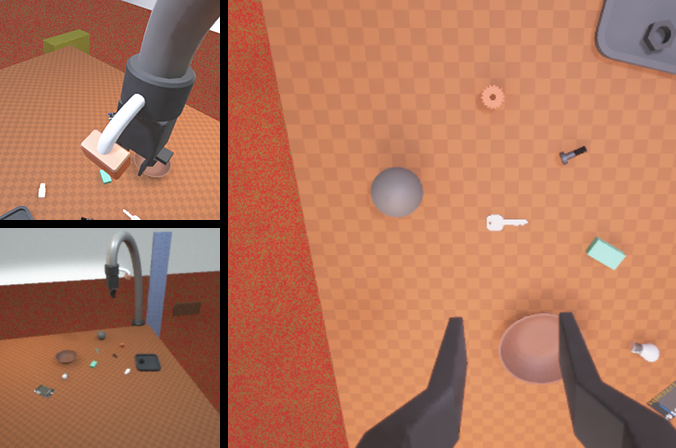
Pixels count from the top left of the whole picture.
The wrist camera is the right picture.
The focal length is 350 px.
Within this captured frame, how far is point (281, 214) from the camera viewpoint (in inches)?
57.40

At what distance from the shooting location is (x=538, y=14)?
1.096 feet

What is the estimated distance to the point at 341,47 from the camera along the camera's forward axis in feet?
1.234

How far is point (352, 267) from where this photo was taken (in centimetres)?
48.0

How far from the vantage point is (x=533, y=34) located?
0.342 metres

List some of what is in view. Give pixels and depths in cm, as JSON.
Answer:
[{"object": "key", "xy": [502, 221], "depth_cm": 42.3}, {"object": "nut", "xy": [667, 30], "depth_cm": 31.1}, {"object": "gear", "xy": [492, 100], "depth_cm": 35.5}, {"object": "block", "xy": [605, 253], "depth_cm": 41.1}, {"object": "bolt", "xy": [571, 154], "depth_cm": 37.2}, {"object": "ball", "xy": [397, 192], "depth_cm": 37.2}]

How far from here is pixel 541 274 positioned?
0.448 metres

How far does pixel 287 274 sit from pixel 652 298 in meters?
1.468

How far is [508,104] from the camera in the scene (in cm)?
37.3

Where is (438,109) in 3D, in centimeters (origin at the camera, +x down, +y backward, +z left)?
(-12.9, -38.6, 1.4)

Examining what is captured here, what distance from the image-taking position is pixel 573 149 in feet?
1.248

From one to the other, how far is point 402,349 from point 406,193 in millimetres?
258

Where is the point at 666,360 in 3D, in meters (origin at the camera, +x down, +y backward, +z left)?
(0.199, -0.475, -0.311)
